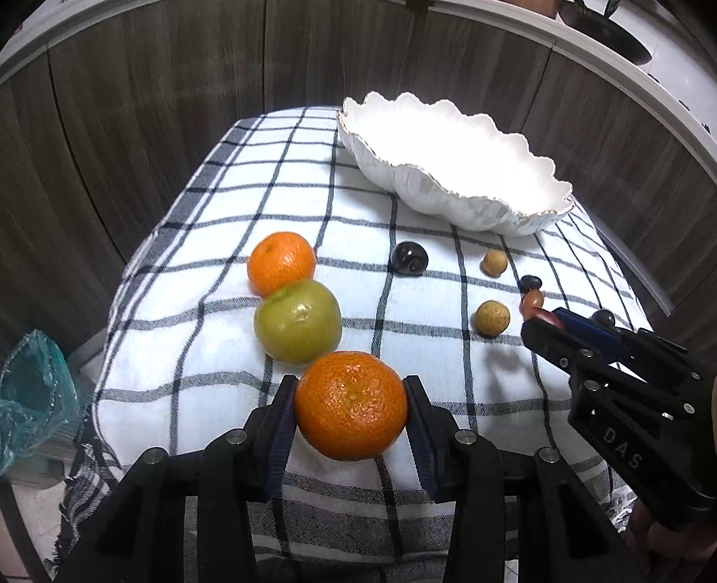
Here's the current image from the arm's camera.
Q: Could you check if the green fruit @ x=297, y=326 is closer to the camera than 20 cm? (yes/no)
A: yes
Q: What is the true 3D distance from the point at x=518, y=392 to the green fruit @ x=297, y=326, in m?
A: Roughly 0.153 m.
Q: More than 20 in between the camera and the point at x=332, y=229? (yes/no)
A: no
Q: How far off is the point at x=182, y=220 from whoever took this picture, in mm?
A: Its depth is about 223 mm.
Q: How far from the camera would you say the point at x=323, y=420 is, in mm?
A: Looks like 88 mm.
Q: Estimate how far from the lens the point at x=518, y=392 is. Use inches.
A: 6.7 in, roughly.
